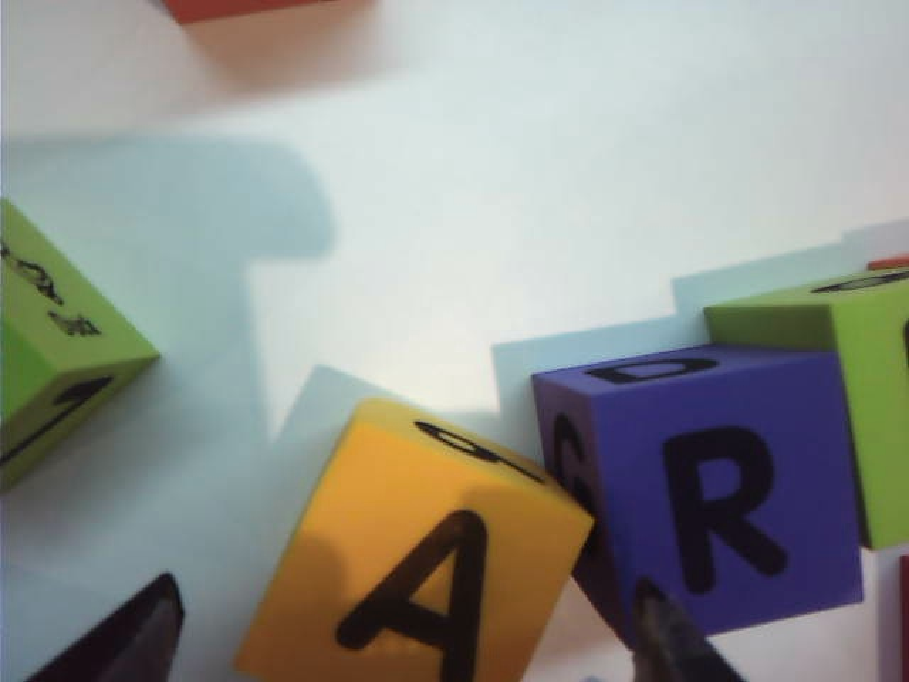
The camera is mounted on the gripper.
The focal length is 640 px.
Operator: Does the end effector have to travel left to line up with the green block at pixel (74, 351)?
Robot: Yes.
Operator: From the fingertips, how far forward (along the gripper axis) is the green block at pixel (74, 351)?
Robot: About 3.9 cm.
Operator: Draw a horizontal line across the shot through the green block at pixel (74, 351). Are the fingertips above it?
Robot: No.
